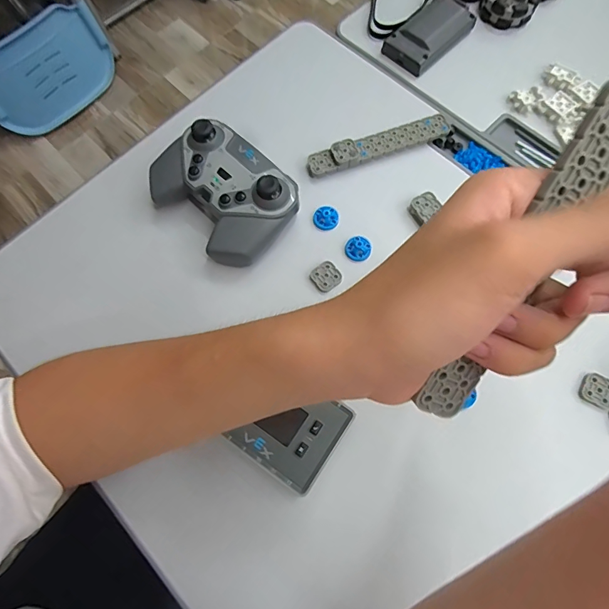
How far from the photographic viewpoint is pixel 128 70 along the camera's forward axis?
1.267 metres

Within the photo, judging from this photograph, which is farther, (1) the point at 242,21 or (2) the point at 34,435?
(1) the point at 242,21

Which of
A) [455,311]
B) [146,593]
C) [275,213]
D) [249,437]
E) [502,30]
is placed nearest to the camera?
[455,311]

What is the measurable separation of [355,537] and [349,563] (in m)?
0.019

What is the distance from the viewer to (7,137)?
121.3cm

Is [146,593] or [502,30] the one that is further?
[502,30]

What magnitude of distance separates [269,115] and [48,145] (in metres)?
0.996

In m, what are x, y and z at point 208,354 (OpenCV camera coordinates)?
(-0.047, 0.025, 0.200)

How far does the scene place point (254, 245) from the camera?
37.4cm

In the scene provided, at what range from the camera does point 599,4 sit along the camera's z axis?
483mm

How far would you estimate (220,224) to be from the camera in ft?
1.211

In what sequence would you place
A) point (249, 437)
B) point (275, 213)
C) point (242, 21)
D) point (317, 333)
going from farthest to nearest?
point (242, 21) → point (275, 213) → point (249, 437) → point (317, 333)

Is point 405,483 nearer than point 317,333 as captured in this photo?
No

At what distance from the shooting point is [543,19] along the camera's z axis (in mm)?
481

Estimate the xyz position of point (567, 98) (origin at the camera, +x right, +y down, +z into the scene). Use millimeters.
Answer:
(278, -218, 433)

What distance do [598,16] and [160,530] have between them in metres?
0.707

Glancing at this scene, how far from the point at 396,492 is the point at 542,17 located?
0.553m

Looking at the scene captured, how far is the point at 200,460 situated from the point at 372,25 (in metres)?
0.501

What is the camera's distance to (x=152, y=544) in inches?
12.52

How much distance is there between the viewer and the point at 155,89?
4.298 feet

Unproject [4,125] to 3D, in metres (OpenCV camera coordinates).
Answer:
(-0.841, -0.501, 1.150)

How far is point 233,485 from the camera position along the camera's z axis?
0.336 m

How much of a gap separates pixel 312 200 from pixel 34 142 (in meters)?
1.200
